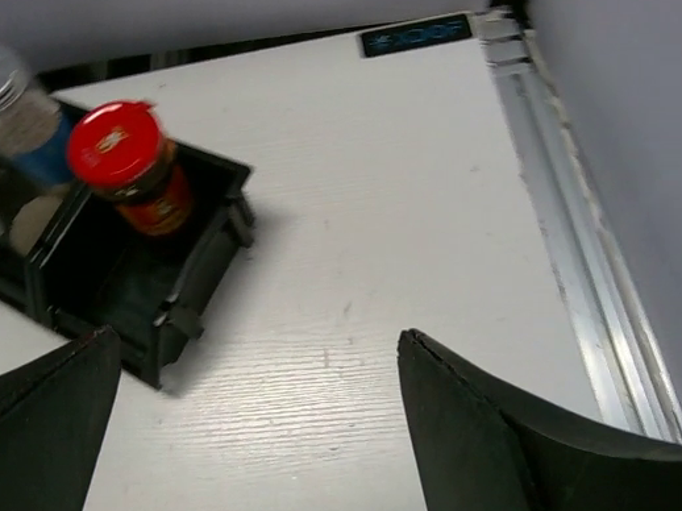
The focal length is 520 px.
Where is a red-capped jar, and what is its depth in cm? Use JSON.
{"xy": [120, 153], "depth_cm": 34.1}
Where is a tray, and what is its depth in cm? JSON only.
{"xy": [91, 274], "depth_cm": 44.5}
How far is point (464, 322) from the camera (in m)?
0.402
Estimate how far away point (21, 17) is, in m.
0.520
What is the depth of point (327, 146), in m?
0.479
